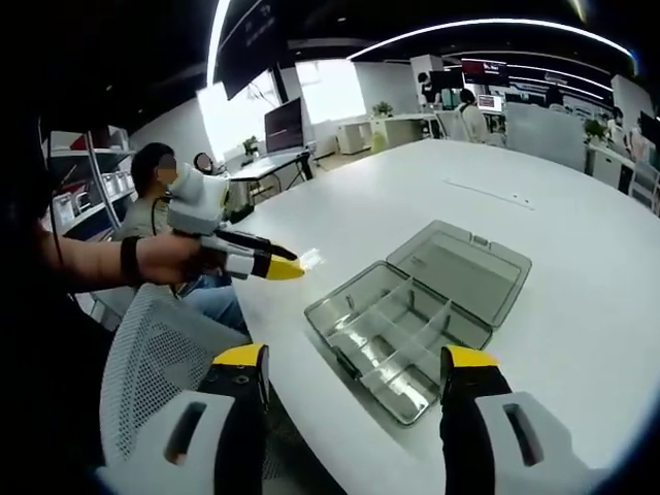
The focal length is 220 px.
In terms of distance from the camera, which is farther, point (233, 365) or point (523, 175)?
point (523, 175)

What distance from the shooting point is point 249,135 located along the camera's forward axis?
11.783 ft

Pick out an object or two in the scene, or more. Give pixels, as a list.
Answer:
- clear grey compartment box (387,340)
- person (156,180)
- grey mesh chair (156,361)

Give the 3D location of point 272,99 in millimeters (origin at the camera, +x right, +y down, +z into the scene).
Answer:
(-1536, -3138, 3500)

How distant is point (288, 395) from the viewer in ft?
0.63

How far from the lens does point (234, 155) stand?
2245mm

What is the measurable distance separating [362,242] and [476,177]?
432 mm

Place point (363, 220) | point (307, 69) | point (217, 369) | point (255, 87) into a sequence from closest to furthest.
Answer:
point (217, 369)
point (363, 220)
point (255, 87)
point (307, 69)

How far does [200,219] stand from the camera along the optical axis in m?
0.19

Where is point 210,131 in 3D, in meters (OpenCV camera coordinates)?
(-2.660, -2.341, 3.152)

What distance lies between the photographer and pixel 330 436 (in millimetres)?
149

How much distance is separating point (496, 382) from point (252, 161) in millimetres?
2887

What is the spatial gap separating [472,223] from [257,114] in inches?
181.43

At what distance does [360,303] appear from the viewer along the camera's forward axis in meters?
0.27

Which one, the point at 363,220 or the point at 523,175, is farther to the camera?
the point at 523,175

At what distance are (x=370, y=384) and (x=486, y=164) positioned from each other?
2.612ft

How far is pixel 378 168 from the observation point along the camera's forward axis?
75.9 cm

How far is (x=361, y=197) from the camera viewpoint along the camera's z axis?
0.57m
